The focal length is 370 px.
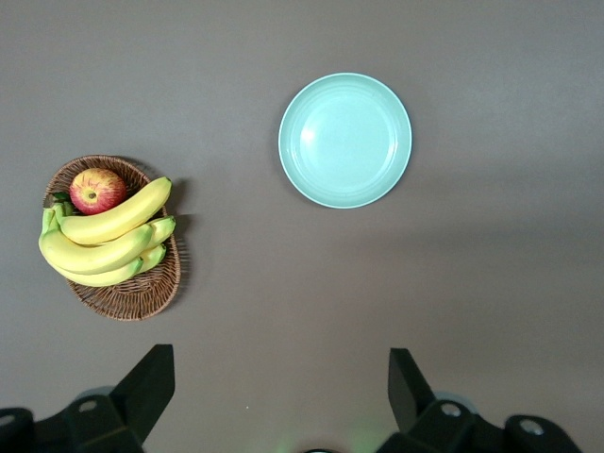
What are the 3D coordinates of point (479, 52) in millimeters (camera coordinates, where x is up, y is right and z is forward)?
(262, 257, 533)

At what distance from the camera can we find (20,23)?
0.555 m

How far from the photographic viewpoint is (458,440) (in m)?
0.093

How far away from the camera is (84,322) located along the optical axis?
66.3cm

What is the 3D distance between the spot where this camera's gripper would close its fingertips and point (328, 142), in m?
0.452

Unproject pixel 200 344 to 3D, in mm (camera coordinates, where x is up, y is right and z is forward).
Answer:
(-207, -189, 661)

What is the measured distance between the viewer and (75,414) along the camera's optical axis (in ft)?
0.331

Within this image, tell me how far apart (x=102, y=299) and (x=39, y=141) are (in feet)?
0.924

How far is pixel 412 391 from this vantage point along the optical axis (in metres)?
0.117

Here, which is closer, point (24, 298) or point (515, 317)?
point (515, 317)

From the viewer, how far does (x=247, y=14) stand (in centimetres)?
53.7

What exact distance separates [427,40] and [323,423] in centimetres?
67.5

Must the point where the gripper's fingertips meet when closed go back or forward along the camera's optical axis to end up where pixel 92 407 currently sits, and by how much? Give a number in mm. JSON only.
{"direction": "back", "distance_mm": 60}

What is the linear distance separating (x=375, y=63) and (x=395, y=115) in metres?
0.084

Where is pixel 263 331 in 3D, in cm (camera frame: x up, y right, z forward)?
(-17.9, -7.3, 64.8)

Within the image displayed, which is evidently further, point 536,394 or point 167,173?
point 536,394

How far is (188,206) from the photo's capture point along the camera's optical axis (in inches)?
23.83

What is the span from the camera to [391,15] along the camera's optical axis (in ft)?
1.733

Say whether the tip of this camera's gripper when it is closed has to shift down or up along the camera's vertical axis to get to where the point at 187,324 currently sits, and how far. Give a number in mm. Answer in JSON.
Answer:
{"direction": "down", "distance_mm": 105}

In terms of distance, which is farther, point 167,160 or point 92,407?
point 167,160

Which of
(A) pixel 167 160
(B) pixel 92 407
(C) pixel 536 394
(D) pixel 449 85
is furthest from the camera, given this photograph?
(C) pixel 536 394

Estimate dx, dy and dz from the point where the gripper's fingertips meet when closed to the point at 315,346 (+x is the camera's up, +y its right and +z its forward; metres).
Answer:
(-0.144, 0.029, 0.485)

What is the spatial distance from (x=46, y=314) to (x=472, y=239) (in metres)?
0.762

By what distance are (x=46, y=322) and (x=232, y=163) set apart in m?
0.461

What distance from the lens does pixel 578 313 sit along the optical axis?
61.1cm

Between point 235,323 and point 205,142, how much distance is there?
314mm

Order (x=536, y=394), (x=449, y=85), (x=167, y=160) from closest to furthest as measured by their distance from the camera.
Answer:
1. (x=449, y=85)
2. (x=167, y=160)
3. (x=536, y=394)
